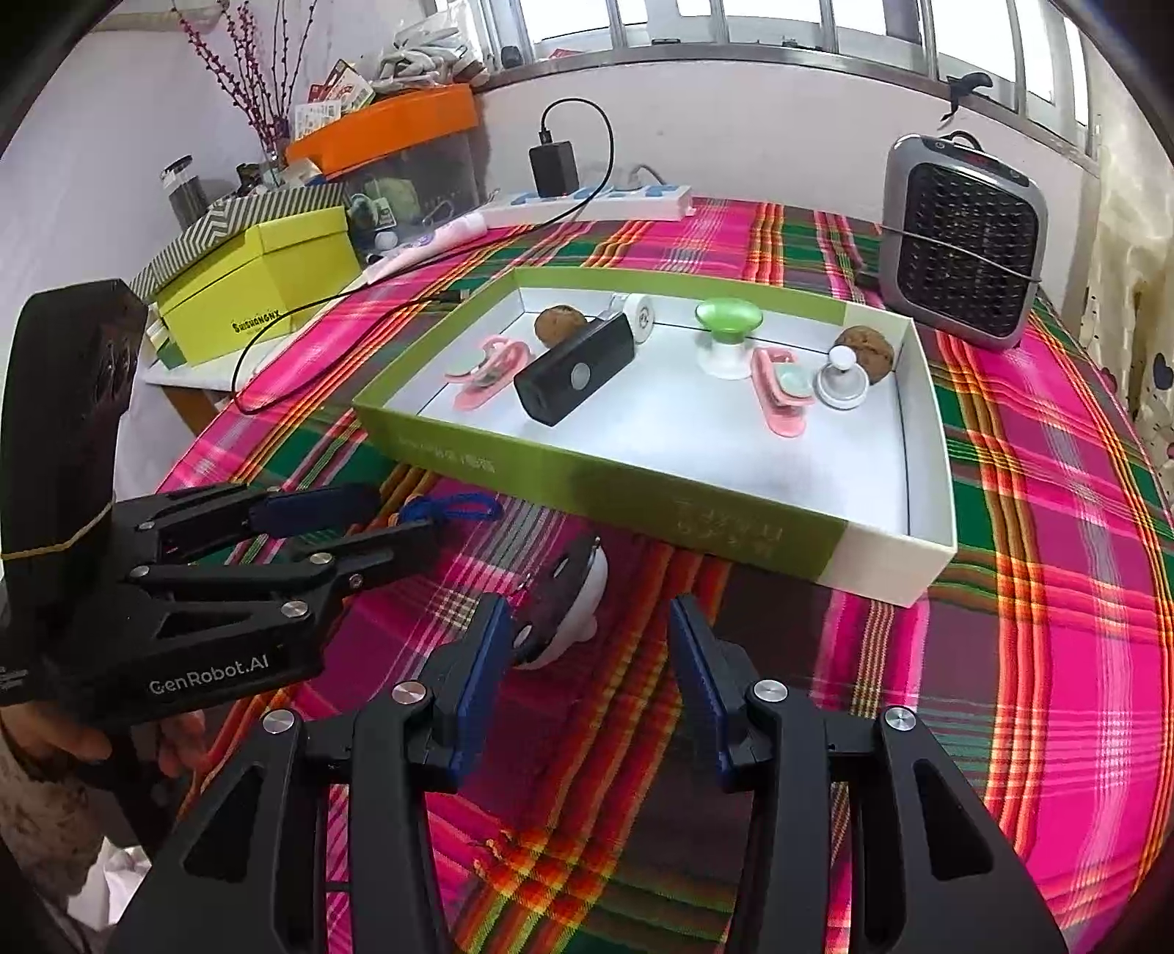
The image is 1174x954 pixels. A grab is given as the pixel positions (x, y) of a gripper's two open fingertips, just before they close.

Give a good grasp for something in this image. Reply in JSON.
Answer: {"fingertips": [[867, 421], [953, 452]]}

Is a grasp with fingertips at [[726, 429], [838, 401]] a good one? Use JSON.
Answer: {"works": false, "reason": "blocked"}

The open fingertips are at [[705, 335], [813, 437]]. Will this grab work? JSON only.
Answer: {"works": true}

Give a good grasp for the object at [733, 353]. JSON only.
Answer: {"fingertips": [[713, 392], [806, 357]]}

